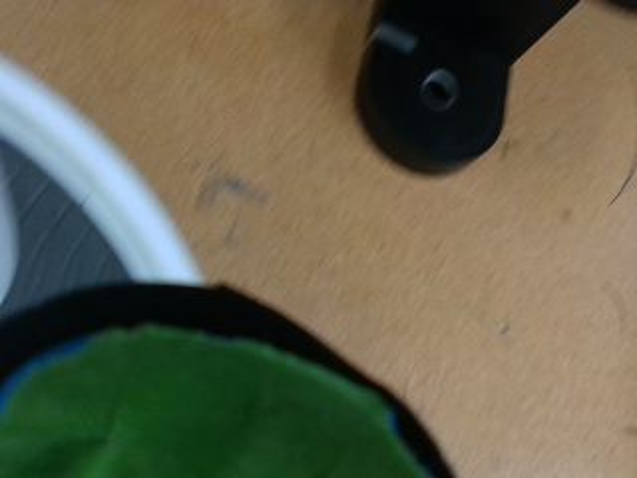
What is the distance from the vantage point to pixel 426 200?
0.470 m

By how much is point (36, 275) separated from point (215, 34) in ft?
0.988

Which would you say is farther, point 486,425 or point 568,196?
point 568,196

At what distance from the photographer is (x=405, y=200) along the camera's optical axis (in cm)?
46.3

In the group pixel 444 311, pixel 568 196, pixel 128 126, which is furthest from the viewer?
pixel 568 196

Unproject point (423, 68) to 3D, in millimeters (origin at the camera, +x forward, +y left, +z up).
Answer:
(467, -72, 130)

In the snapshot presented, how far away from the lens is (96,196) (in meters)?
0.200

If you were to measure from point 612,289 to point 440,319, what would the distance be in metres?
0.166

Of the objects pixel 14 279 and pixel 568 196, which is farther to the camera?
pixel 568 196

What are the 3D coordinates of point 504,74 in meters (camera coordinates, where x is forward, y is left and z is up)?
(0.494, -0.142, 0.132)

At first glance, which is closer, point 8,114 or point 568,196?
point 8,114

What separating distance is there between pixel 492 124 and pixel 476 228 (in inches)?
3.20

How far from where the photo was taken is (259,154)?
0.432 m

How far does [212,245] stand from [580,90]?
1.232 feet

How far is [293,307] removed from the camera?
0.407 metres

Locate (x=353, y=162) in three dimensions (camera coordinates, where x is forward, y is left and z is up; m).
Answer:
(0.457, -0.019, 0.057)

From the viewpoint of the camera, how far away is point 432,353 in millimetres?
432

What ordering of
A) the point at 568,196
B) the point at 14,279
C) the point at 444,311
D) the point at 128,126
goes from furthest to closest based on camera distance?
the point at 568,196
the point at 444,311
the point at 128,126
the point at 14,279

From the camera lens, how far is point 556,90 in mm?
553

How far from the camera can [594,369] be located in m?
0.476

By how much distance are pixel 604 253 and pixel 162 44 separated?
388 mm

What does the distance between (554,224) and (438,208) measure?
108 mm

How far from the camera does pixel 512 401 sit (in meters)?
0.442
